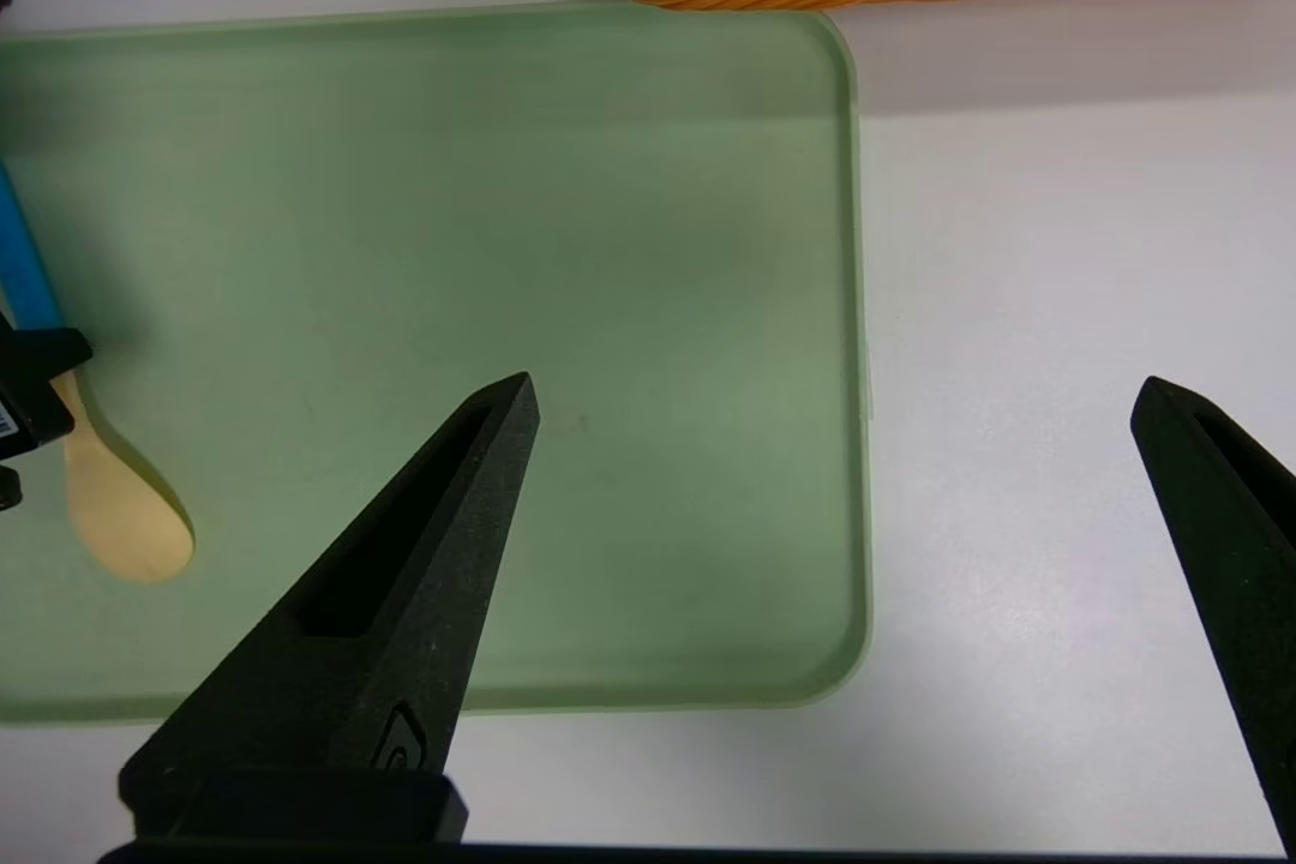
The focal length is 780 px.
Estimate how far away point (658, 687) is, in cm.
31.8
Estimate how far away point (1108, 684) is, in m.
0.315
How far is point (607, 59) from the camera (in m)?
0.296
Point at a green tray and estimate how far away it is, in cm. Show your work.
Location: (371, 211)
Edges: (86, 367), (861, 350)
Span in the image = √((861 - 86)² + (367 - 350)²) = 775 px
Real span ≈ 31.0 cm
Depth = focal length × real span / span in the image = 780 × 31.0 / 775 = 31.2 cm
